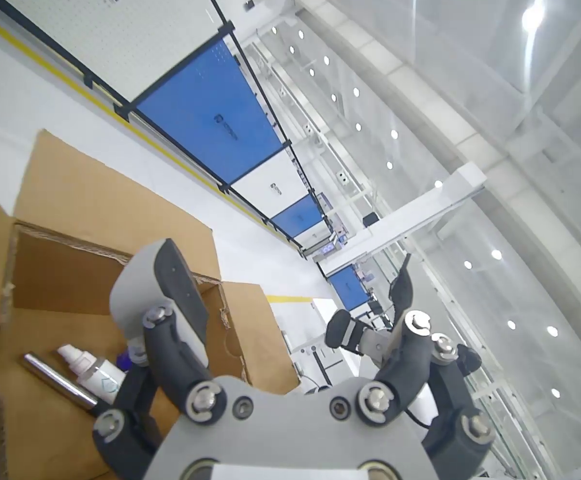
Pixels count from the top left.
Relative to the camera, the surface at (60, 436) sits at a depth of 0.24 meters.
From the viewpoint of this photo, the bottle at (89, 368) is 0.29 meters away.
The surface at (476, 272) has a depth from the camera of 7.54 meters.
